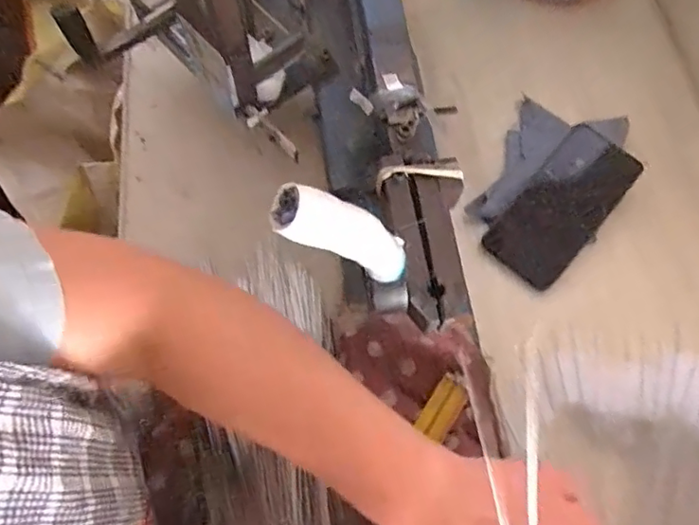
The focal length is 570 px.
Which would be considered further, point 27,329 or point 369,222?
point 369,222

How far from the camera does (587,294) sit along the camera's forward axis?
0.509 metres

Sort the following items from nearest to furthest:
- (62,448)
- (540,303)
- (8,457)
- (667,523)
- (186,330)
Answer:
1. (8,457)
2. (62,448)
3. (186,330)
4. (667,523)
5. (540,303)

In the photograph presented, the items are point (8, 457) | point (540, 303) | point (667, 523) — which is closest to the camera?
point (8, 457)

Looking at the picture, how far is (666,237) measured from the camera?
21.61 inches

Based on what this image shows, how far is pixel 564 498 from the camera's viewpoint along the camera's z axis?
335mm

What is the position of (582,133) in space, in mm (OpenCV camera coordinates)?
(233, -129, 561)

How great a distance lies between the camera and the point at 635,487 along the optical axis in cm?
44.4

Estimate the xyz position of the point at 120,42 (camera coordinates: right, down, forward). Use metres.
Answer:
(-0.199, -0.192, 0.494)

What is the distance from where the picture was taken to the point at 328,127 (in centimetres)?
58.4

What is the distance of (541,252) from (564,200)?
0.058 m

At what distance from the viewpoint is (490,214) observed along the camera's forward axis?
531mm

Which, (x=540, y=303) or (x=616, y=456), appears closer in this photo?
(x=616, y=456)

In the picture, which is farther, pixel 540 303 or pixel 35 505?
pixel 540 303

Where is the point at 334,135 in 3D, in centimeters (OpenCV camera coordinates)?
(-1.5, -13.2, 59.1)

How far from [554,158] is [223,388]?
39.9 cm

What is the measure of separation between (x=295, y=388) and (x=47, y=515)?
12.7cm

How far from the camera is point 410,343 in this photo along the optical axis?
1.398ft

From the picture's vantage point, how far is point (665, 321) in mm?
495

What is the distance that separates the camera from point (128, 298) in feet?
0.926

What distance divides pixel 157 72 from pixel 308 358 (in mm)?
453

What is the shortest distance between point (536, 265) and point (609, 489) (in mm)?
192
